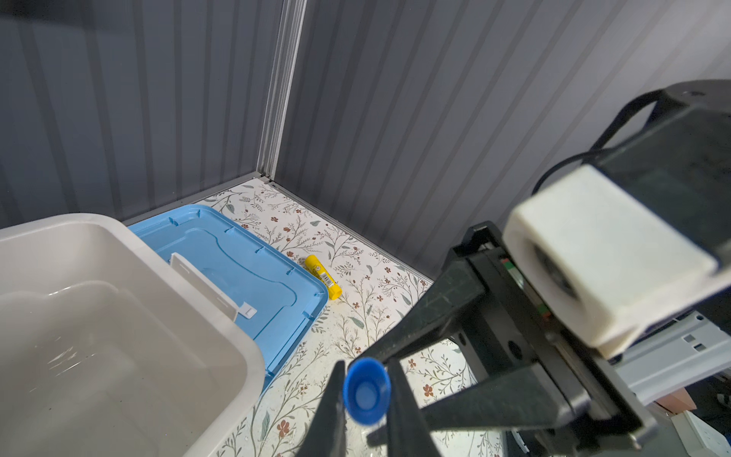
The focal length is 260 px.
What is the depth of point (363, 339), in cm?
45.6
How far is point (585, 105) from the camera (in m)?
0.47
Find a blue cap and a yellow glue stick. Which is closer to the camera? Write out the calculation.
Blue cap: at (366, 389), depth ≈ 7.7 cm
Yellow glue stick: at (324, 276), depth ≈ 49.8 cm
Compare the depths: 7.7 < 49.8
Closer to the camera: blue cap
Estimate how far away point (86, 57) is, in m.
0.32
